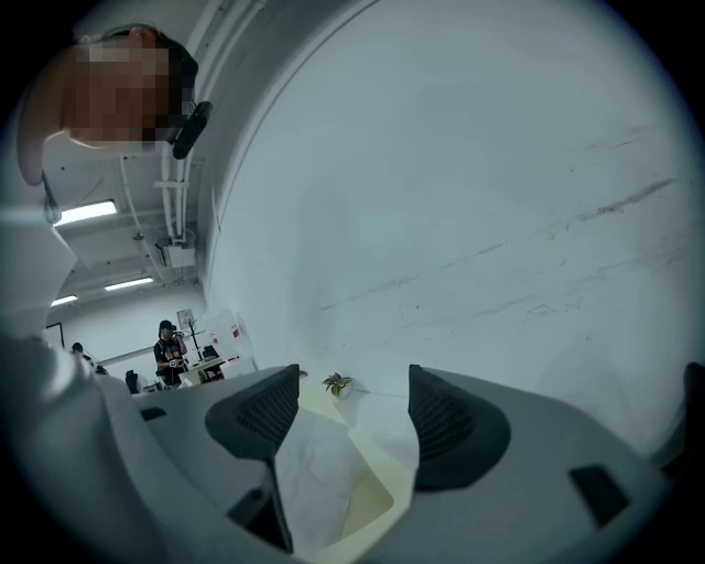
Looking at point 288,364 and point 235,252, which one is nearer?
point 288,364

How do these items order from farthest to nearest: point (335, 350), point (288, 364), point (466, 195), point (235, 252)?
point (235, 252) → point (288, 364) → point (335, 350) → point (466, 195)

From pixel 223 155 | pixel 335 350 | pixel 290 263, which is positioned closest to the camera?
pixel 335 350

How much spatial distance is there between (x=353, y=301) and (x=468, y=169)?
0.403 metres

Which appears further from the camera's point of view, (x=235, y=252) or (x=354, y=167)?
(x=235, y=252)

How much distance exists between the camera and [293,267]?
0.611m

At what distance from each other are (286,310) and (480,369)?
27.63 inches

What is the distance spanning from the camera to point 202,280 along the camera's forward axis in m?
3.246

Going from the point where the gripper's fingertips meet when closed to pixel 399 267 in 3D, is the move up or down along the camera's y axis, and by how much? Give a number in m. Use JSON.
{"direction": "up", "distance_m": 0.085}

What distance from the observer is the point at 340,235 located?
17.54 inches

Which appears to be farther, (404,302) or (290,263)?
(290,263)

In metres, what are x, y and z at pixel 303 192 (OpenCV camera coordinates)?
(-0.168, -0.306, 0.516)

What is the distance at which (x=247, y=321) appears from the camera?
1.142 metres

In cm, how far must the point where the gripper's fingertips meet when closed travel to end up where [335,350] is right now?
47.0

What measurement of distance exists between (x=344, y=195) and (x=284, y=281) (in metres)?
0.432

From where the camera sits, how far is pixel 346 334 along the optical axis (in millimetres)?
492

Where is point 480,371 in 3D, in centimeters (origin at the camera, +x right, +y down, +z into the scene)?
(26.5, 18.6, 26.9)

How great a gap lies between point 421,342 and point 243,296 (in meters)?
1.202

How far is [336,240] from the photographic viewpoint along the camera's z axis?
1.502ft

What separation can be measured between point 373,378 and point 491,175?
0.563m

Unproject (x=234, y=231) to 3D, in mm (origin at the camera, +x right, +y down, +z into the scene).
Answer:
(-879, -370, 1055)

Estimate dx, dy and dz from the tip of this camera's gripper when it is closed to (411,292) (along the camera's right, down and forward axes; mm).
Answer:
(134, -30, 242)

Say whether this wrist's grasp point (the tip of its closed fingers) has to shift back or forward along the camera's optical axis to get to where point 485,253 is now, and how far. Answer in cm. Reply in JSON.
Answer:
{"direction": "forward", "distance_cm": 14.2}

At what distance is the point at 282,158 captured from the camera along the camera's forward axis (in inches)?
22.48

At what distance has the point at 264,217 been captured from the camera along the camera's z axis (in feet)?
2.339

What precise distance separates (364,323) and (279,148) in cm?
79.4

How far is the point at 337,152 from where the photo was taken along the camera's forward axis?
0.406 meters
